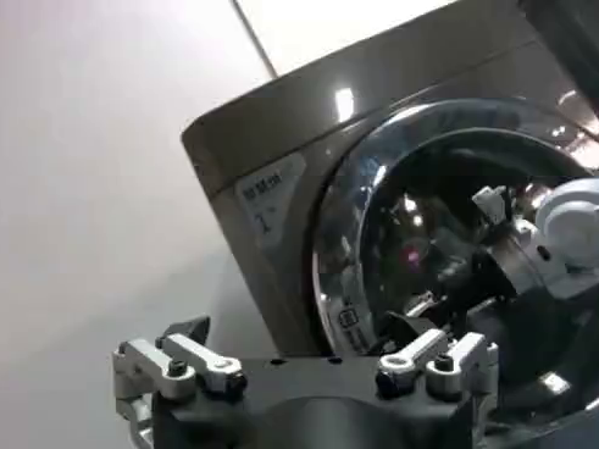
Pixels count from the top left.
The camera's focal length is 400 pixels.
viewer distance to the door at pixel (343,231) ... 60.2 cm
the point at (92,348) range from camera ... 111.8 cm
nearest pick (the point at (111,92), the point at (592,208)) ... the point at (592,208)
direct distance the door at pixel (343,231)–the point at (111,92) ... 109.6 cm
farther object (the point at (49,271) | the point at (206,89)) ... the point at (206,89)
depth of the point at (580,333) ... 62.0 cm
the point at (453,300) distance from lens ... 48.0 cm
